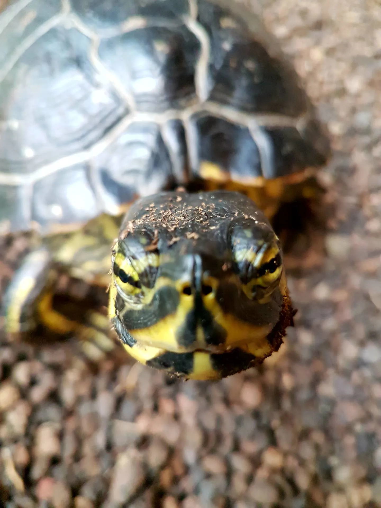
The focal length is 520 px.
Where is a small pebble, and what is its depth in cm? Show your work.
Position in the image: (126, 476)
Edges: (118, 502), (135, 449)
Apparent size = √((135 − 118)² + (502 − 449)²) = 56 px
True size ≈ 1.2 cm
Depth = focal length × true size / apparent size = 520 × 1.2 / 56 = 11.1 cm
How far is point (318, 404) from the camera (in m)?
0.125
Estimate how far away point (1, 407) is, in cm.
12.0
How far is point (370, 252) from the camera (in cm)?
15.0
